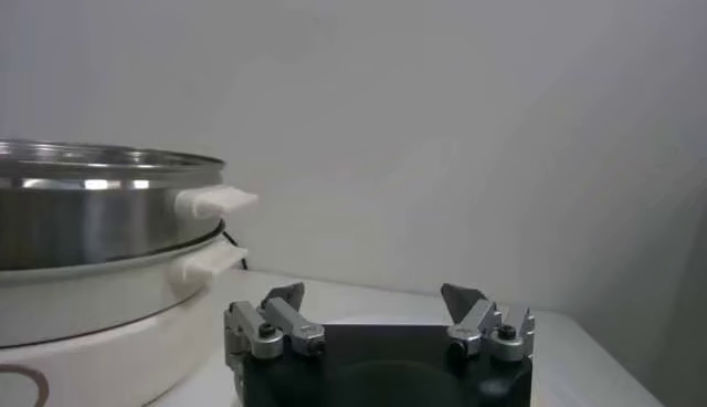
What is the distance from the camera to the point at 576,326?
0.587 m

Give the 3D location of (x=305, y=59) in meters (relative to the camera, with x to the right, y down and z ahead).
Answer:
(-0.091, -0.254, 0.628)

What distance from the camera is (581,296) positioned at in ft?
2.030

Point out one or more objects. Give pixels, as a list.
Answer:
- steamer (90,209)

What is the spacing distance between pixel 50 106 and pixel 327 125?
1.831 feet

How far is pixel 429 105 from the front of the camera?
60.7 cm

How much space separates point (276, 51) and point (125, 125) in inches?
13.02

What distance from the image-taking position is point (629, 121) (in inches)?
22.25

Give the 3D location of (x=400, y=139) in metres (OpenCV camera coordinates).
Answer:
(0.074, -0.112, 0.622)

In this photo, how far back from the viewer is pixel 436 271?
0.645 meters

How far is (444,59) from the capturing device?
0.593 metres

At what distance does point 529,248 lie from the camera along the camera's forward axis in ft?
2.026

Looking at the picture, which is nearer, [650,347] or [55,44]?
[650,347]

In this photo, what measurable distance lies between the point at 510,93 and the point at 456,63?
0.100m

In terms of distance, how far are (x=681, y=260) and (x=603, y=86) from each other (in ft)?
1.022

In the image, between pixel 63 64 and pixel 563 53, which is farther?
pixel 63 64

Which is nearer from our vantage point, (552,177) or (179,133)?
(552,177)

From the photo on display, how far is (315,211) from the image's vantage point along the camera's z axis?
0.660 metres
